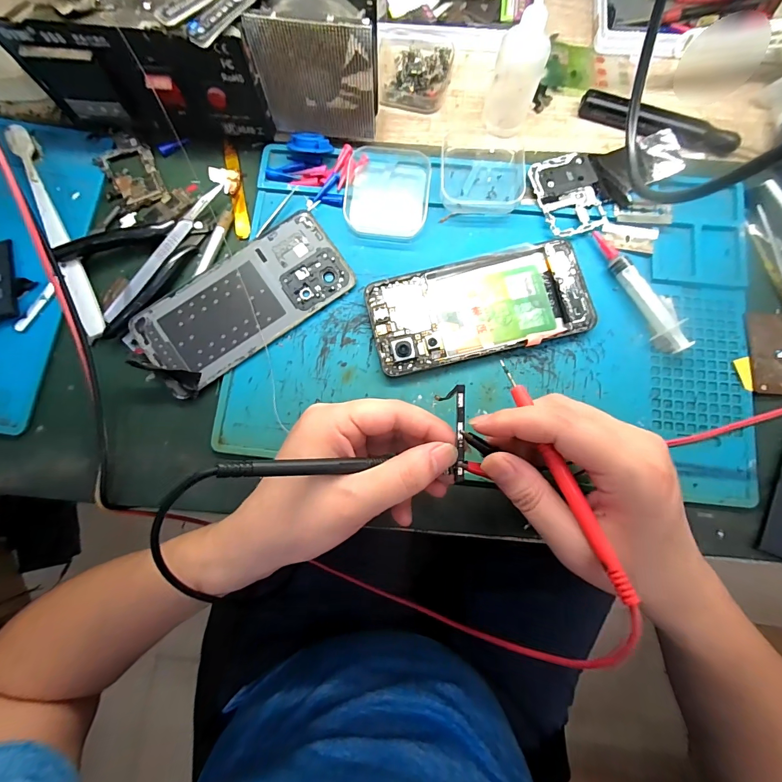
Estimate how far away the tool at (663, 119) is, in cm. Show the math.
Opposite edges: (580, 101), (738, 147)
Physical span across the line of sight ≈ 13.4 cm
Span in pixels = sqrt((738 - 580)^2 + (147 - 101)^2) = 165 px
Focal length ≈ 380 px
Depth = focal length * physical span / span in pixels = 380 * 13.4 / 165 = 30.9 cm
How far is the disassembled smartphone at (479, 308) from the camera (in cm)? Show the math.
Opposite edges: (372, 335), (586, 284)
Physical span across the line of sight ≈ 16.1 cm
Span in pixels = sqrt((586 - 372)^2 + (335 - 284)^2) = 220 px
Depth = focal length * physical span / span in pixels = 380 * 16.1 / 220 = 27.8 cm
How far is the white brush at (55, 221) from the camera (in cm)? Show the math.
Opposite edges: (15, 124), (101, 334)
Physical span across the line of sight ≈ 17.4 cm
Span in pixels = sqrt((101 - 15)^2 + (334 - 124)^2) = 227 px
Depth = focal length * physical span / span in pixels = 380 * 17.4 / 227 = 29.1 cm
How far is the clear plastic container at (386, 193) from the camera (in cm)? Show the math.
Opposite edges: (386, 148), (386, 240)
Physical span across the line of sight ≈ 7.2 cm
Span in pixels = 240 - 148 = 92 px
Depth = focal length * physical span / span in pixels = 380 * 7.2 / 92 = 29.7 cm
